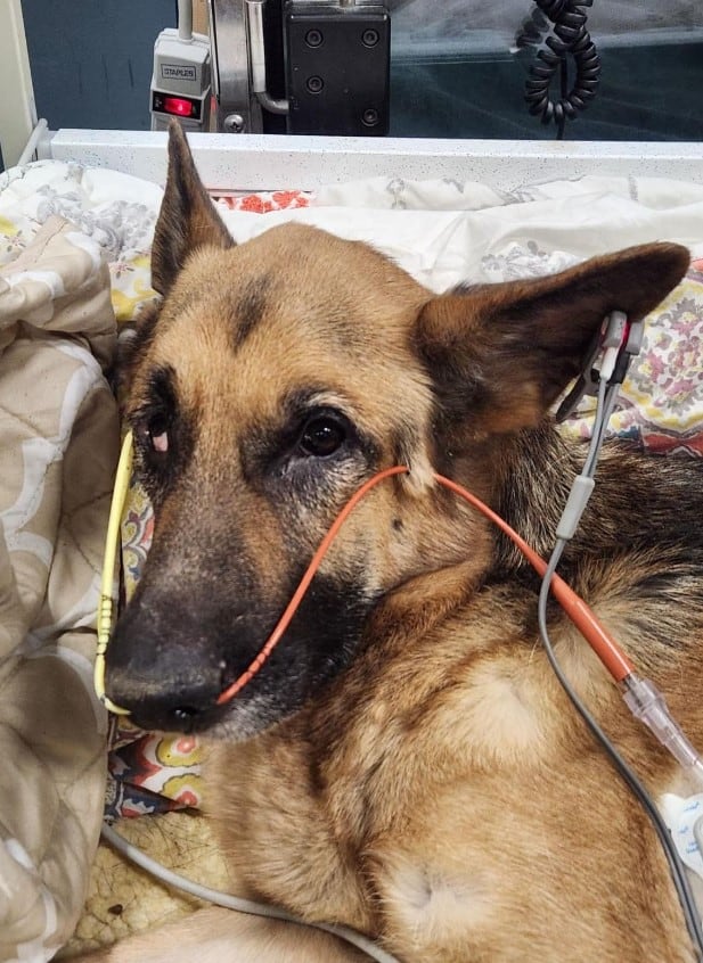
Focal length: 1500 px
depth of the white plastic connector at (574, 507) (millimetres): 693
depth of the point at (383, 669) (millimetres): 752
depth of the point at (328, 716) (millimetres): 754
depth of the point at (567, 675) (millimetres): 728
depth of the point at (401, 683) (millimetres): 748
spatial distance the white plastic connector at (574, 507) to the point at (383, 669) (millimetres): 134
